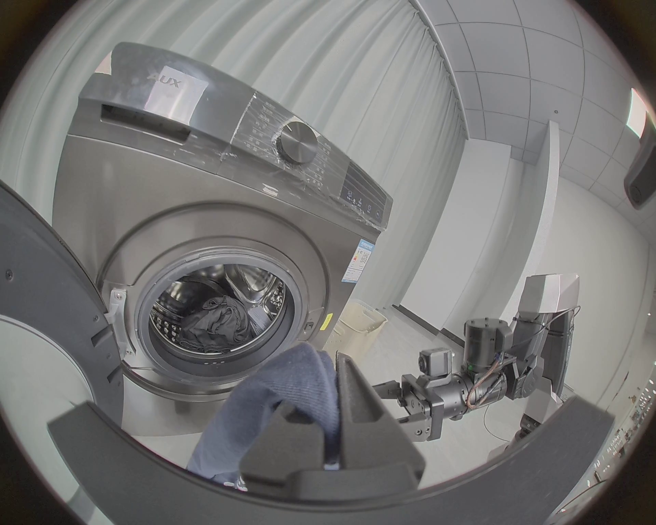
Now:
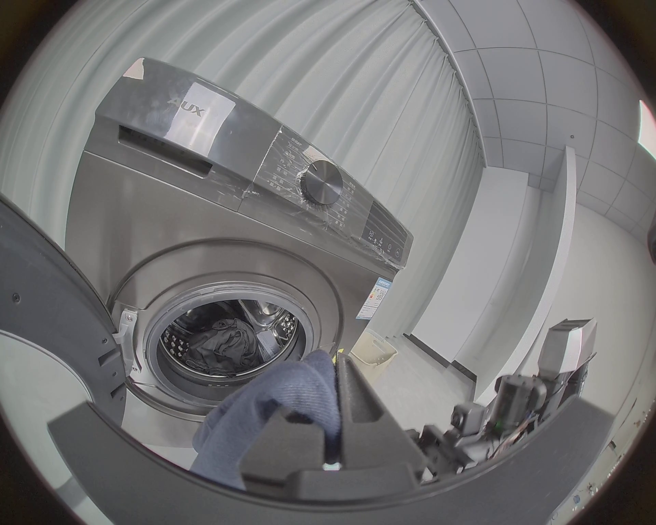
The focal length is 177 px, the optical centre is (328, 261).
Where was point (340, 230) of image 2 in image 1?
[318, 190]
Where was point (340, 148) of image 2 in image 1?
[319, 118]
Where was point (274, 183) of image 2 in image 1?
[251, 144]
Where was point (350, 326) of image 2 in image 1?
[337, 290]
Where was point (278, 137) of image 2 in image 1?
[252, 102]
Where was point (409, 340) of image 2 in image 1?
[398, 311]
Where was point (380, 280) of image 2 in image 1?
[363, 242]
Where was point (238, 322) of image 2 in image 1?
[228, 299]
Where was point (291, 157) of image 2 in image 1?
[266, 120]
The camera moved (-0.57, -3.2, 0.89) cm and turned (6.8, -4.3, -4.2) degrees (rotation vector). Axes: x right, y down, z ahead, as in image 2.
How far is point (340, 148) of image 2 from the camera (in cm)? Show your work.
In image 1: (319, 118)
Lens distortion: too large to triangulate
Estimated depth ≈ 77.5 cm
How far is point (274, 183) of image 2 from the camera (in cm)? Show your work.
In image 1: (251, 144)
Lens distortion: too large to triangulate
Estimated depth ≈ 19.2 cm
